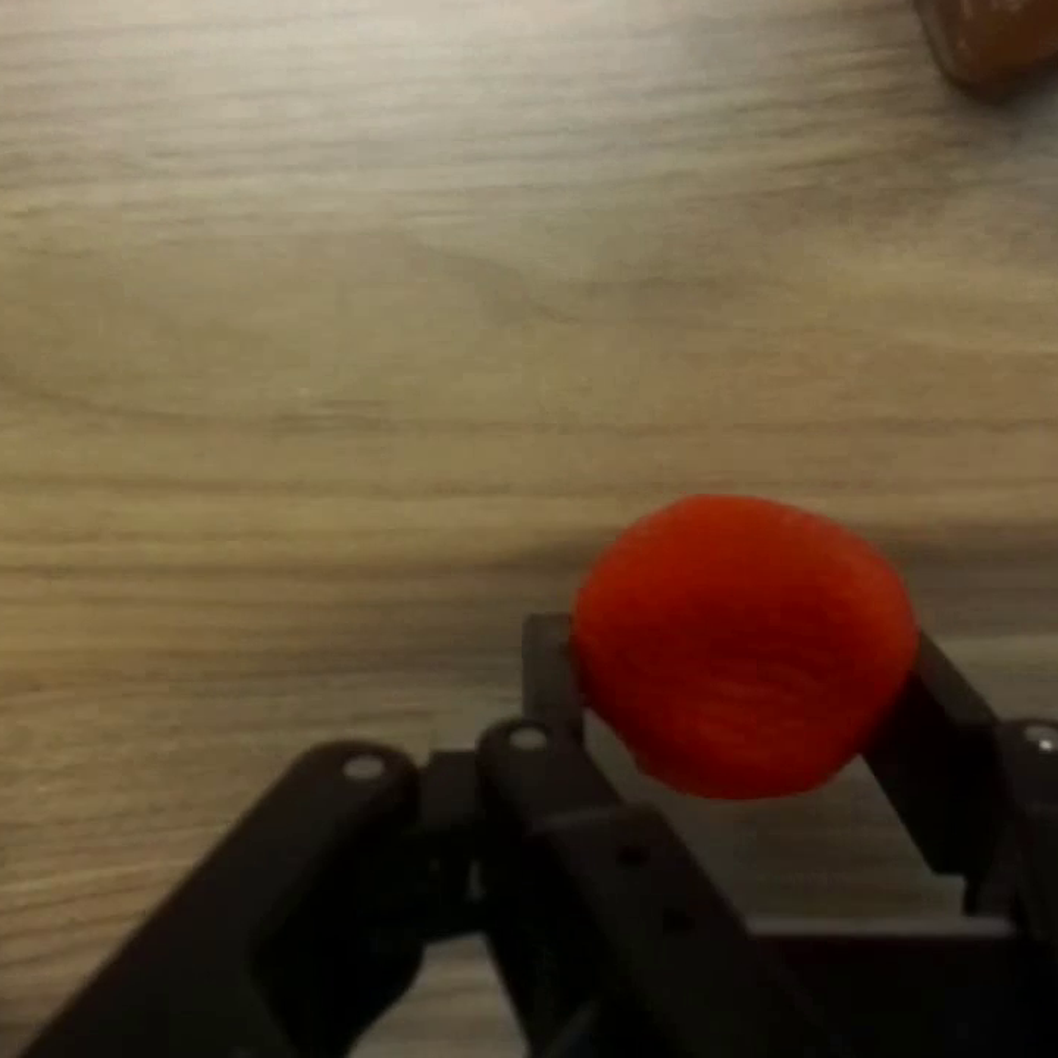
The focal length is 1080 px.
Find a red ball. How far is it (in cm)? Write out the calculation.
Position in the image: (747, 634)
Opposite edges: (600, 559), (873, 729)
Span in the image = √((873 - 600)² + (729 - 559)²) = 322 px
True span ≈ 4.3 cm
Distance = focal length · true span / span in the image = 1080 · 4.3 / 322 = 14.4 cm
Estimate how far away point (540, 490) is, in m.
0.192
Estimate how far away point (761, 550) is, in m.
0.141
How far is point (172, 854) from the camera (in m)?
0.217
